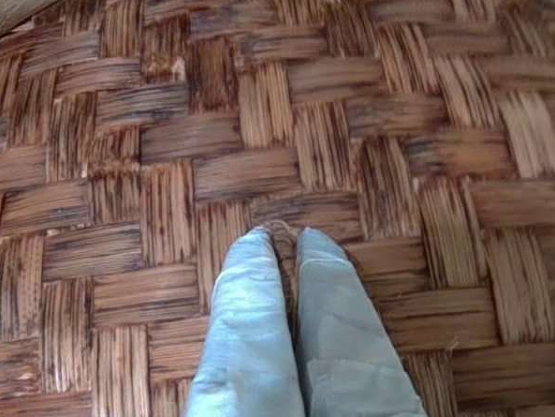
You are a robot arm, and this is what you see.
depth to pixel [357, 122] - 6.4 inches
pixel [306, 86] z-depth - 6.6 inches
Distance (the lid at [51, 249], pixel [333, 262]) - 2.8 inches
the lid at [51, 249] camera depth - 5.8 inches
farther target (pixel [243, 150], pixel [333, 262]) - pixel [243, 150]
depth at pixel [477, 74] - 6.7 inches
